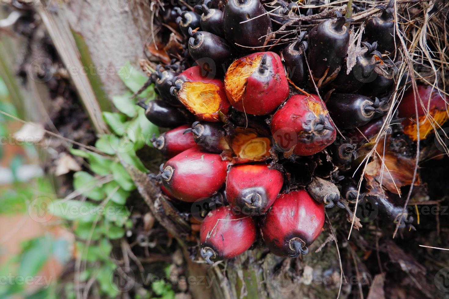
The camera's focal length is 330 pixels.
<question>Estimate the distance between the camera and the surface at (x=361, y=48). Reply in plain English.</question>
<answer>Depth: 175 millimeters.</answer>
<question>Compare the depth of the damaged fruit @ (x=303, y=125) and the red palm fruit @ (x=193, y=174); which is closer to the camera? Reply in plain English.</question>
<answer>The damaged fruit is nearer the lens.</answer>
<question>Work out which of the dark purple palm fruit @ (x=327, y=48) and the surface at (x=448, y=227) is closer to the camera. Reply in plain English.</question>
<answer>The dark purple palm fruit @ (x=327, y=48) is the nearer one.</answer>
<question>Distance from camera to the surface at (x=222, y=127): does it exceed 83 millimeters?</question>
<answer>yes</answer>
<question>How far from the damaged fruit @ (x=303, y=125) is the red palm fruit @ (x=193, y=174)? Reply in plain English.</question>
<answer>About 67 millimeters, straight-line.</answer>
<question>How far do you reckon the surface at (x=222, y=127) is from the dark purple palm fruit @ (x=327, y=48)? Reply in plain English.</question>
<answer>I'd say 73 millimeters.</answer>
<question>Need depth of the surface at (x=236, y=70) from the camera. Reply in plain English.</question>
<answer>Approximately 178 millimeters.</answer>
